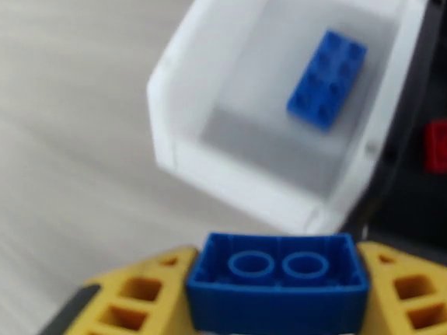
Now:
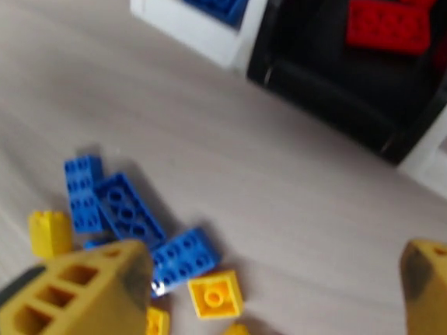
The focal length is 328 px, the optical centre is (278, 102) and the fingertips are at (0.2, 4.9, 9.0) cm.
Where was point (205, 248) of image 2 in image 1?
out of view
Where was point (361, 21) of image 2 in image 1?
[444, 145]
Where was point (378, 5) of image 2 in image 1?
out of view
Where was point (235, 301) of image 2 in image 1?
out of view
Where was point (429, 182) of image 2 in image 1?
out of view
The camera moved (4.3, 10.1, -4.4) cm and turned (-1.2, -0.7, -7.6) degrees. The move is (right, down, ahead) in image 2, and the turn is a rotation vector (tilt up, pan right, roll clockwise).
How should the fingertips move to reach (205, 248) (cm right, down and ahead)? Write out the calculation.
Same point in image 1: out of view, so can't triangulate
Depth ≈ 20.9 cm
Right of the camera ≈ -5.1 cm
Down from the camera ≈ 10.3 cm
From the fingertips = (right, down, depth) - fingertips = (-5.1, 10.3, 20.9) - (0.2, 4.9, 9.0) = (-5.3, 5.4, 11.9) cm
Between the fingers? no
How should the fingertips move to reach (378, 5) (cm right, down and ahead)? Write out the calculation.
Same point in image 1: out of view, so can't triangulate
Depth ≈ 23.3 cm
Right of the camera ≈ 7.7 cm
Down from the camera ≈ -7.5 cm
From the fingertips = (right, down, depth) - fingertips = (7.7, -7.5, 23.3) - (0.2, 4.9, 9.0) = (7.5, -12.4, 14.3) cm
Between the fingers? no
